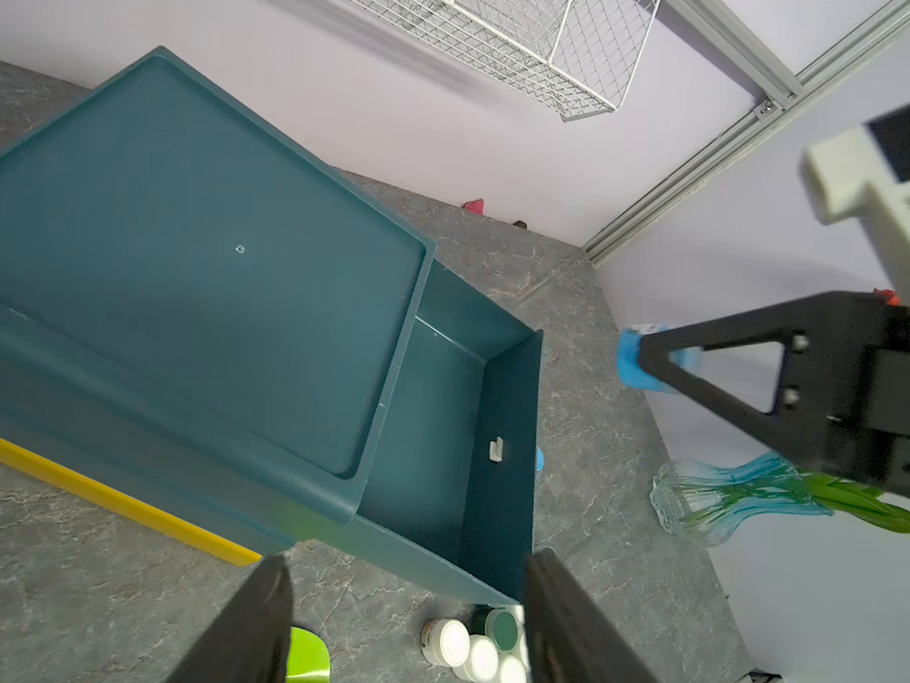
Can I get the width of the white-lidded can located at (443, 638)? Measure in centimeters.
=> 4.4
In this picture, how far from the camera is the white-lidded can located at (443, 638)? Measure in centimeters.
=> 38.6
